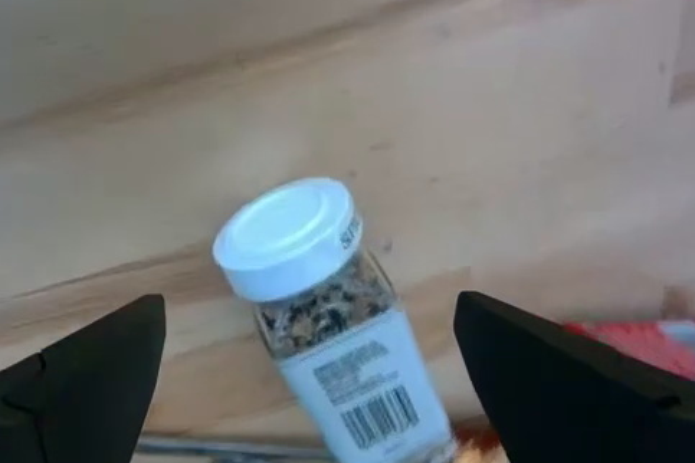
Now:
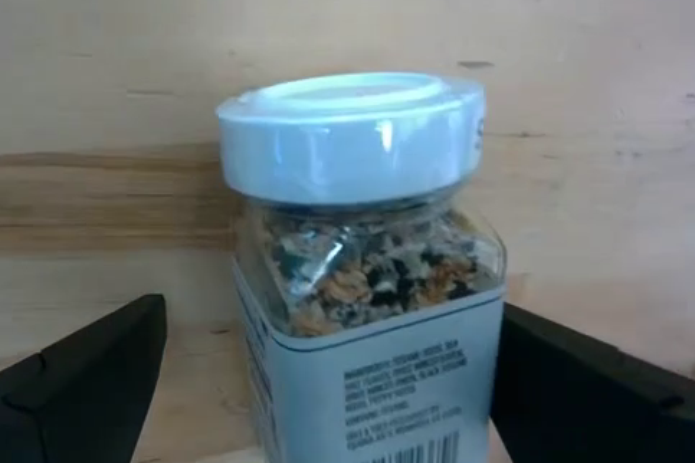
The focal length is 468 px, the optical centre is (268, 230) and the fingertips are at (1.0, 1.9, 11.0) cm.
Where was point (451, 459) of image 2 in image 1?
[405, 399]
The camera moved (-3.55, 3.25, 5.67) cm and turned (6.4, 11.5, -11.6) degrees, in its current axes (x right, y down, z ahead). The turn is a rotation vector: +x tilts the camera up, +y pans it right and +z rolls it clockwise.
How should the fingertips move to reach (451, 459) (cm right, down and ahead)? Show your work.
Same point in image 1: (405, 399)
Lens distortion: small
With the camera's turn undone = (405, 399) rotated by (-6.4, -11.5, 11.6) degrees = (270, 470)
Shift in x = 270 - 451 = -181 px
Pixels from centre = 270 - 268 = 2 px
Depth = (focal length * move right - pixels from centre * move ahead) / shift = (468 * (-3.55) - 2 * 5.67) / (-181) = (-1661.4 - 11.34) / (-181) = -1672.74 / (-181) = 9.2 cm
Right of the camera = (x - centre x) * depth / focal length = (451 - 268) * 9.2 / 468 = 3.6 cm
Down from the camera = (y - centre y) * depth / focal length = (459 - 230) * 9.2 / 468 = 4.5 cm
Offset = (right, down, depth) - fingertips = (3.6, 4.5, 9.2) - (1.0, 1.9, 11.0) = (2.6, 2.6, -1.8) cm
Would closing now pinch that exact spot? no
